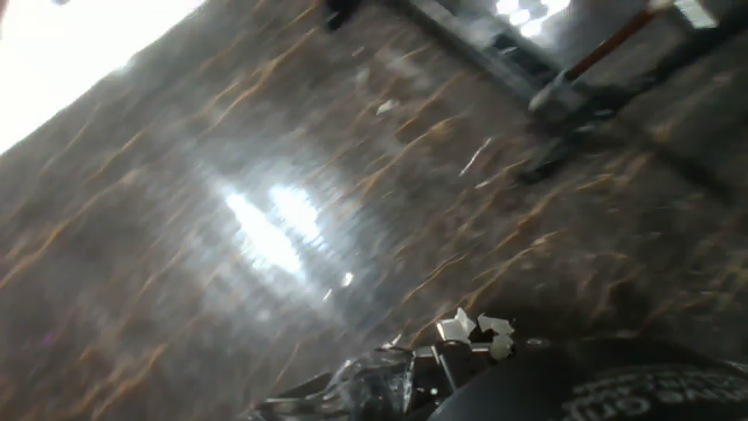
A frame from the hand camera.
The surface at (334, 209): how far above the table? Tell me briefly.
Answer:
It's 0.0 cm up.
